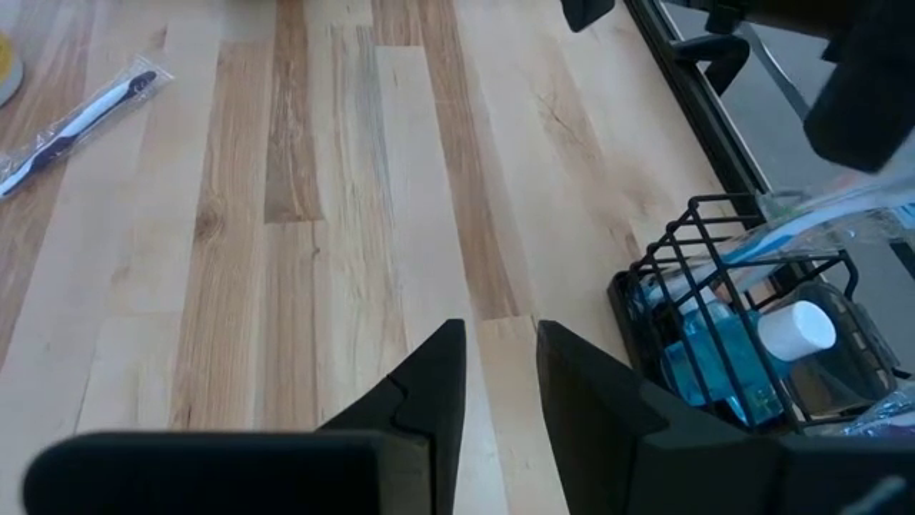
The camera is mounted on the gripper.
If a photographer sorted just the white cap at (795, 328) and the toothbrush at (116, 97) into near and far layers, would the white cap at (795, 328) go in the foreground or the background? The foreground
Suppose the toothbrush at (116, 97) leans over sideways onto the white cap at (795, 328). Which side of the toothbrush at (116, 97) should be propped, right or left, camera's view? Right
Is it accurate to tell a viewer of this photo that the toothbrush at (116, 97) sits on the right side of the white cap at (795, 328)? No
If the white cap at (795, 328) and the toothbrush at (116, 97) were lined up directly in front of the lens without changing how far each is from it, which would stay fully visible, the toothbrush at (116, 97) or the white cap at (795, 328)? The white cap
